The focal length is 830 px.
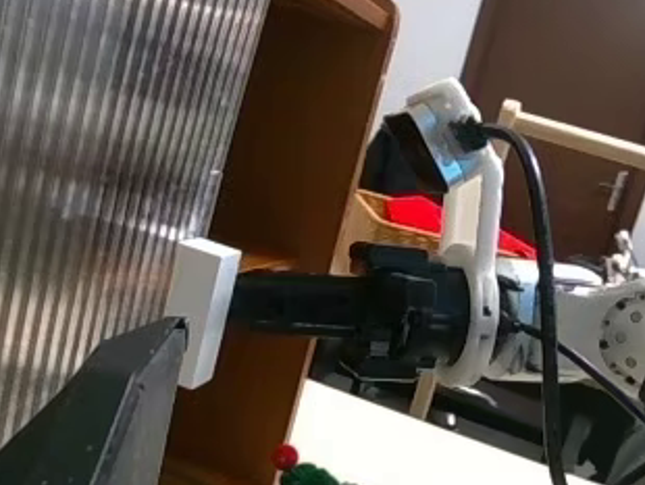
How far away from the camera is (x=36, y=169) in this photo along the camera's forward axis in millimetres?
242

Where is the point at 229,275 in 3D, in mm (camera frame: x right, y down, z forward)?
(-38, 14, 339)

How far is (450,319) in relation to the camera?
0.361m

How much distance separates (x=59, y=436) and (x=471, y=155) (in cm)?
30.3

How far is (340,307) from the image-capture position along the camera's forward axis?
366mm

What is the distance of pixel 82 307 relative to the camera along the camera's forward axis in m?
0.279

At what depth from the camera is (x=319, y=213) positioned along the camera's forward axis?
1.609 feet

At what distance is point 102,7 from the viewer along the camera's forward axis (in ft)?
0.812

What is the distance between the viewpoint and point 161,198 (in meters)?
0.307

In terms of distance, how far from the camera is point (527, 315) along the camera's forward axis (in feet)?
1.243

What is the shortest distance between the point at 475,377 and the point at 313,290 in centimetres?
8.5

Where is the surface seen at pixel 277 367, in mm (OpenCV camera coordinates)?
(-28, 79, 512)

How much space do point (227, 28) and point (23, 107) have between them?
0.360 feet

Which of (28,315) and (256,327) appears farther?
(256,327)

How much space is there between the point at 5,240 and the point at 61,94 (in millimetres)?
45

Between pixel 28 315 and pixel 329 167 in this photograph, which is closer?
pixel 28 315

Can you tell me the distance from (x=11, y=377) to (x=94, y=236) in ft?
0.172

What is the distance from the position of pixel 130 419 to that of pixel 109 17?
7.67 inches

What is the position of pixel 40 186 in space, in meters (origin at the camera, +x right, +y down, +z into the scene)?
(-0.082, -0.016, 0.246)

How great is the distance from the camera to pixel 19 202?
239 millimetres
